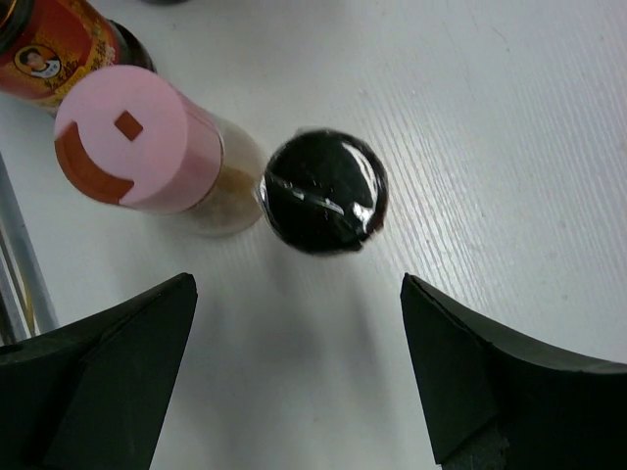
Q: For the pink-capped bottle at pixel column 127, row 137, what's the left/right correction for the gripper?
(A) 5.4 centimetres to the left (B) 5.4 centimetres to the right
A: (A) 5.4 centimetres to the left
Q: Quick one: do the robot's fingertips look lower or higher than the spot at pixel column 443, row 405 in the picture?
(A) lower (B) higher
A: (B) higher
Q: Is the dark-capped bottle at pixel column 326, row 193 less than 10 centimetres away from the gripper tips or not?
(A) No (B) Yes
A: (B) Yes
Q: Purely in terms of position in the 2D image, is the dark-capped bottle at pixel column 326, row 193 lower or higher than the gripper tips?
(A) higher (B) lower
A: (A) higher
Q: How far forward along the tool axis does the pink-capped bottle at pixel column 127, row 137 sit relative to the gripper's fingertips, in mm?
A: 22 millimetres
